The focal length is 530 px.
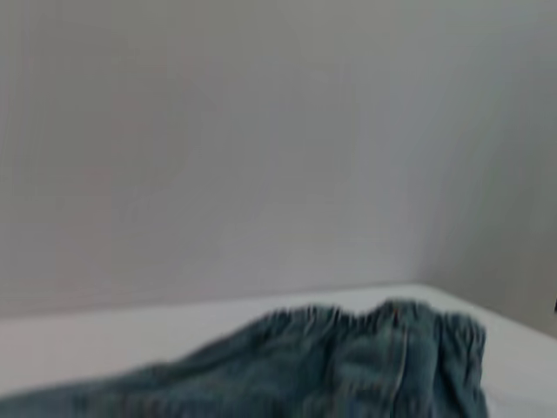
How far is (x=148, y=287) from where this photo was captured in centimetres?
49.5

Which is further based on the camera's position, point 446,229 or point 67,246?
point 446,229

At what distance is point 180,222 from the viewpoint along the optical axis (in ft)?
1.631

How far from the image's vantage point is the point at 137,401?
0.284m

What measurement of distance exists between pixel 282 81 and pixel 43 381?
1.105 feet

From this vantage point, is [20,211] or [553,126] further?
[553,126]

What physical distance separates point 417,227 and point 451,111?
6.39 inches

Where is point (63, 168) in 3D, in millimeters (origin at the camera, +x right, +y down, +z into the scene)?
(-164, -33, 417)

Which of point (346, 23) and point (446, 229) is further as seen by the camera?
point (446, 229)

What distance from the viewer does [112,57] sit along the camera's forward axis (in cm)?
41.9

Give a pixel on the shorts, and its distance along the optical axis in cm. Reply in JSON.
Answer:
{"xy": [348, 367], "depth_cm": 29.1}

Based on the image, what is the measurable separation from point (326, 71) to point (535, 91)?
443 mm

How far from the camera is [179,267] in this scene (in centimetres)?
51.1

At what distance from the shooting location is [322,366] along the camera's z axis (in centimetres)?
32.4

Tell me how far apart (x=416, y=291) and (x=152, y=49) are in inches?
19.41

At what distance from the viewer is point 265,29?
49.7 centimetres

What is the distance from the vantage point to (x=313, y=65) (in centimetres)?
54.3

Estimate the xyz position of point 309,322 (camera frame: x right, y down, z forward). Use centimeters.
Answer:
(2.4, 7.3, 34.9)
